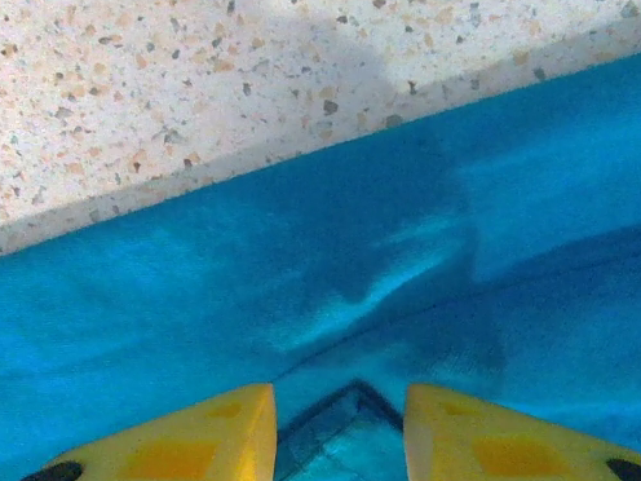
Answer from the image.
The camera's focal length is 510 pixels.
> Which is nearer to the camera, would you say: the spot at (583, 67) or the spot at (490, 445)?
the spot at (490, 445)
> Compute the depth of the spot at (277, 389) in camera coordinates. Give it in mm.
~112 mm
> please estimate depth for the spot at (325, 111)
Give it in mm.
~109 mm
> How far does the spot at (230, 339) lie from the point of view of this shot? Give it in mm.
~113 mm
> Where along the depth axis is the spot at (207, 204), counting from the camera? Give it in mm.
~112 mm
